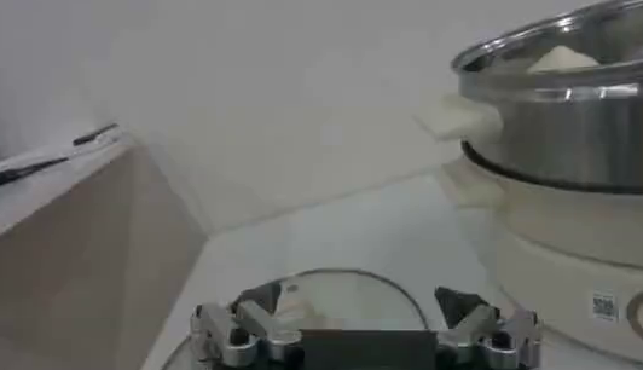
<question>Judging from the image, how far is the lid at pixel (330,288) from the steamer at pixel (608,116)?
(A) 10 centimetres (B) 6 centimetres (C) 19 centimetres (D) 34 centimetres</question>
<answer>D</answer>
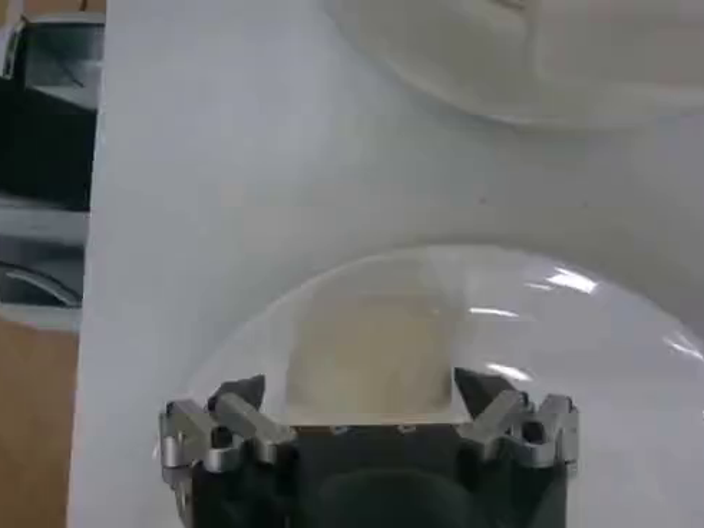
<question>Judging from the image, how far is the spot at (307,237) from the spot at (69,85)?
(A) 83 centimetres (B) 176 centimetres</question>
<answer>A</answer>
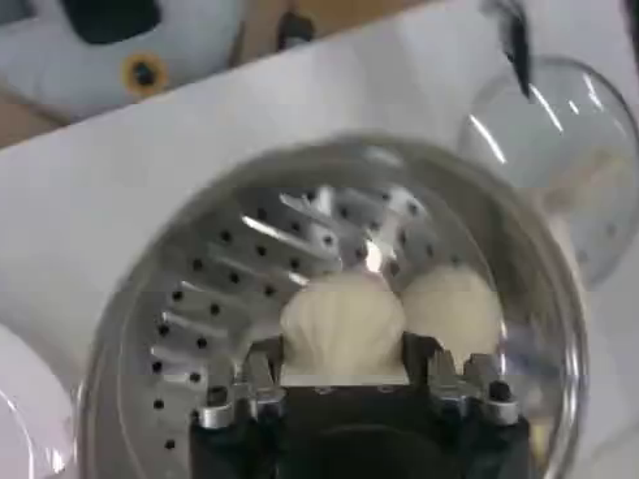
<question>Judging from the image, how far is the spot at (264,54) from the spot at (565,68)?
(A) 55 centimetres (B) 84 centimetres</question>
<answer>B</answer>
